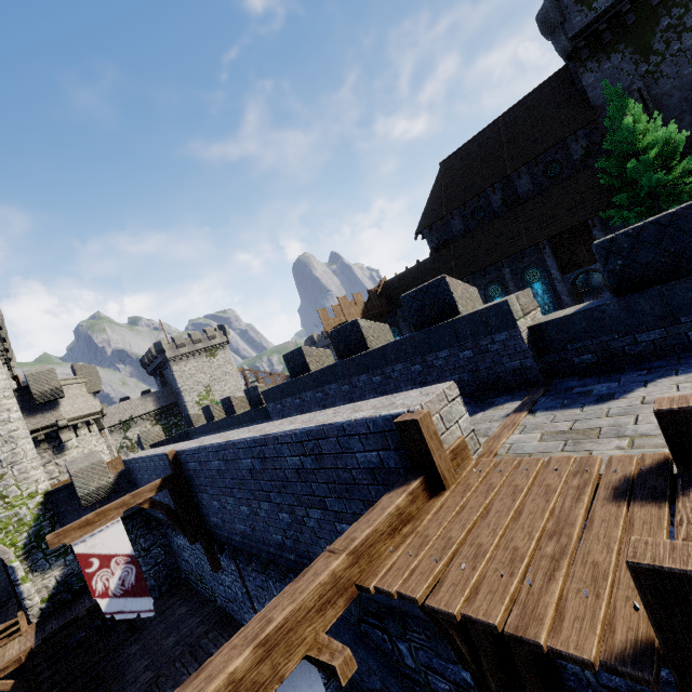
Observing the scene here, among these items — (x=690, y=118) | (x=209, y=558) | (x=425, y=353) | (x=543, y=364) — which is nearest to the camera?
(x=543, y=364)

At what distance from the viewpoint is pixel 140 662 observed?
12.9 m

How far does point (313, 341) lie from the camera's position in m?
65.2

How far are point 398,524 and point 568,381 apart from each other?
4431 mm

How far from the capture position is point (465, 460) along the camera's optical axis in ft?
13.6

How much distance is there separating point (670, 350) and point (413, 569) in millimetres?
5365

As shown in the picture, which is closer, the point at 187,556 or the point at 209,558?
the point at 209,558

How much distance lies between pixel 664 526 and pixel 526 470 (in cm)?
126

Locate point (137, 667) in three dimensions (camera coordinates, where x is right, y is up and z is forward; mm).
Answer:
(-7637, -11803, 12695)

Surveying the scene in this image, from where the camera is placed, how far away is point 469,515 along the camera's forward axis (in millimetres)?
3051

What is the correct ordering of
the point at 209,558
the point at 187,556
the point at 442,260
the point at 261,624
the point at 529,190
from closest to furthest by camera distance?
the point at 261,624 < the point at 209,558 < the point at 187,556 < the point at 529,190 < the point at 442,260

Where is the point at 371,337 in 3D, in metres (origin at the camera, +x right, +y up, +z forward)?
(0.74, 0.24, 10.08)

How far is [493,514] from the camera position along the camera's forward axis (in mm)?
2930

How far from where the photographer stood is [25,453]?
16.4 metres

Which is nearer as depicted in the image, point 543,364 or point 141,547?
point 543,364

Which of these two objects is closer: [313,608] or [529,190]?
[313,608]

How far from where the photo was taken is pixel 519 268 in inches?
1024

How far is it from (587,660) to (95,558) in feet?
37.2

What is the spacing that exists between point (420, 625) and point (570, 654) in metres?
4.21

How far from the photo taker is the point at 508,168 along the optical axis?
27094mm

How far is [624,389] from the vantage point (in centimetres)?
473

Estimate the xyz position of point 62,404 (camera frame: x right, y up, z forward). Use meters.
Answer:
(-17.33, -3.60, 21.12)

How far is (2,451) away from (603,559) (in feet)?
73.6
